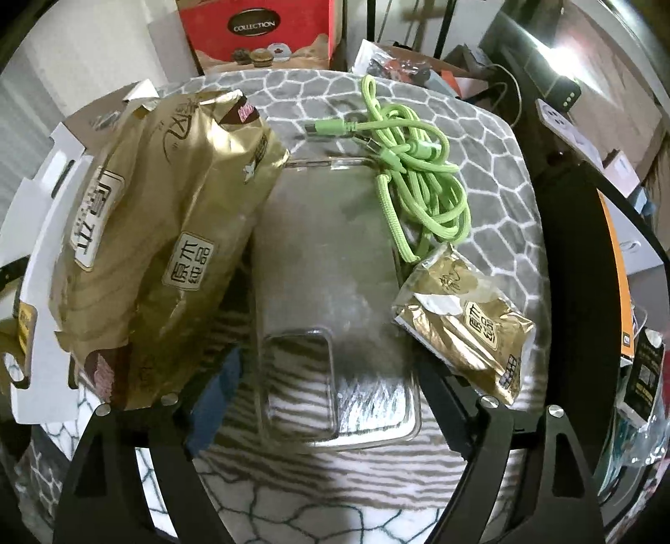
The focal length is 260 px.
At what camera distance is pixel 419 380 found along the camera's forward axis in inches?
4.30

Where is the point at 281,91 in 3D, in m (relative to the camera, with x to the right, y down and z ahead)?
(-0.041, -0.162, 0.180)

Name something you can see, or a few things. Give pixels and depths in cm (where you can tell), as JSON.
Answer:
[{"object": "small gold packet", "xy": [465, 322], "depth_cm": 9.8}, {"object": "clear phone case", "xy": [330, 285]}, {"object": "patterned blanket", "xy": [494, 167], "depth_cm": 16.0}, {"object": "large gold bag", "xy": [159, 234], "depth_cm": 6.8}, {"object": "green cable", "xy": [414, 167]}, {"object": "power strip", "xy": [565, 125]}]

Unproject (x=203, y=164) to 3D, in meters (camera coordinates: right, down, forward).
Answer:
(-0.040, -0.036, 0.070)

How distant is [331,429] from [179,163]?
0.128 meters

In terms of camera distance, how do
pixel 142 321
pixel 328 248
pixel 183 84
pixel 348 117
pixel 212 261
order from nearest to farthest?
pixel 142 321, pixel 212 261, pixel 328 248, pixel 348 117, pixel 183 84

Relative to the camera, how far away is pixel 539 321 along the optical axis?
0.407 ft

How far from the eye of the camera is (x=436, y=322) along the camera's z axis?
0.101 meters

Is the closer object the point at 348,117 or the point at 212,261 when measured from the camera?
the point at 212,261

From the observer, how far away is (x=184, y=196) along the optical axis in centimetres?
6.9

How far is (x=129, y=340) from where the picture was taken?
66 mm

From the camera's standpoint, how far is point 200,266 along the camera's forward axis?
0.274 feet

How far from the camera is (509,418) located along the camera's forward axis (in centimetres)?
5.9

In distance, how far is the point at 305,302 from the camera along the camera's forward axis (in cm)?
12.8

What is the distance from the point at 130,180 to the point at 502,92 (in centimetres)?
73.0

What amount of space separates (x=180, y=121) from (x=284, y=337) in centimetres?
10.4

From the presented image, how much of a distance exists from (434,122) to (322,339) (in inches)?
7.42

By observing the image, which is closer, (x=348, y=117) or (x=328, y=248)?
(x=328, y=248)
